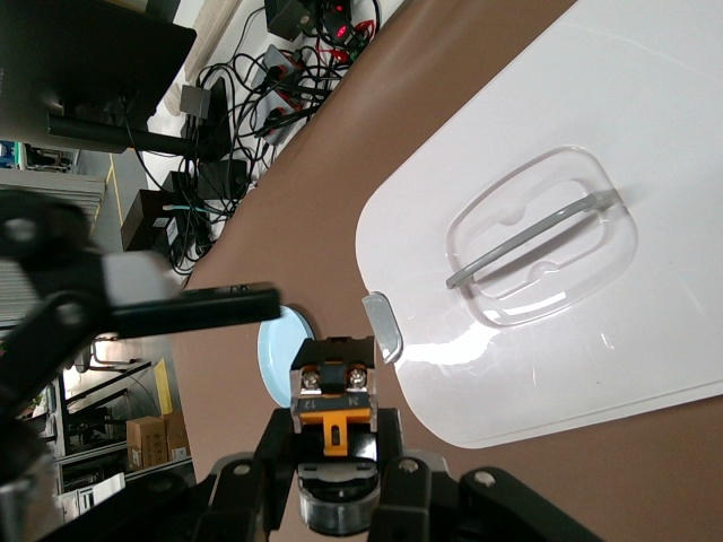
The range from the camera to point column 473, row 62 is 49.3 centimetres.
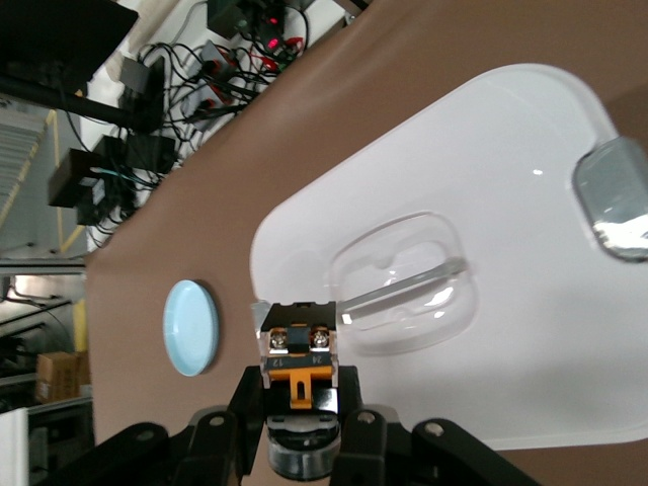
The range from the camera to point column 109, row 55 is 81.0 centimetres.
